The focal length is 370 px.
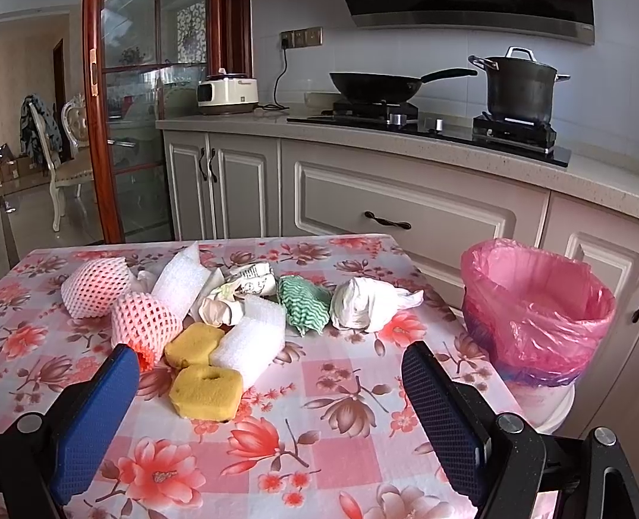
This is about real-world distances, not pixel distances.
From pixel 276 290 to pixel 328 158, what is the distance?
20.62 inches

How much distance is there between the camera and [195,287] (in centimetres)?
42.0

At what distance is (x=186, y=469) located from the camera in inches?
10.59

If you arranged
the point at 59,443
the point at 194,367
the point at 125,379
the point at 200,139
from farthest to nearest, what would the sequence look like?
the point at 200,139, the point at 194,367, the point at 125,379, the point at 59,443

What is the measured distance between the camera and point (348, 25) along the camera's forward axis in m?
1.310

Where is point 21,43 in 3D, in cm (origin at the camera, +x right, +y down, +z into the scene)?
(-421.1, -320.3, 327.6)

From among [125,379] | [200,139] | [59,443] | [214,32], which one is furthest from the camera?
[214,32]

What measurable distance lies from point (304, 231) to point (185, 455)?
845 millimetres

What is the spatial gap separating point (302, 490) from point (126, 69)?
5.823 feet

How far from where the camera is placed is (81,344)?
39.7cm

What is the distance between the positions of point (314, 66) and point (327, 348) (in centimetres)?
144.2

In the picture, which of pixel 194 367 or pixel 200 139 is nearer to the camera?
pixel 194 367

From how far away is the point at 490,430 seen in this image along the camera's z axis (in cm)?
8.0

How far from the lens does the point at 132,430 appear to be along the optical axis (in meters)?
0.298

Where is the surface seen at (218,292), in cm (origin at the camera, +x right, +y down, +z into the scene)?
(-11.7, 3.9, 41.6)

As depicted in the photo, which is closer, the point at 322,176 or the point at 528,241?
the point at 528,241

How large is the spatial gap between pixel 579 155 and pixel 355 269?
83.6cm

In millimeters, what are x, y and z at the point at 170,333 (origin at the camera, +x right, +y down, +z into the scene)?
(-164, 84, 379)

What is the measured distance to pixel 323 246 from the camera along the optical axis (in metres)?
0.706

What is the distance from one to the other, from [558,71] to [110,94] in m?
1.807

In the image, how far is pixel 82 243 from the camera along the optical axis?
216.9cm

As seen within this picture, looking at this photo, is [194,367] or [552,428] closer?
[194,367]

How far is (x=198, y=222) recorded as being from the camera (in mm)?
1496
